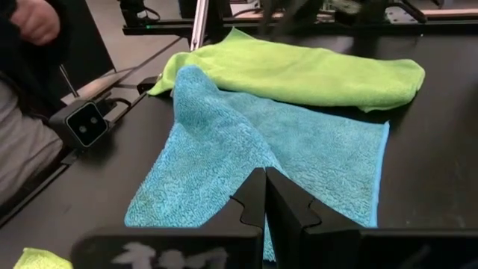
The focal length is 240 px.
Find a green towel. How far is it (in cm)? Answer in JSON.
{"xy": [286, 73], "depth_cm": 37.4}
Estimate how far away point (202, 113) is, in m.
0.272
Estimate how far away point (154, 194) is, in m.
0.230
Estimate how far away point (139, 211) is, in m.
0.217
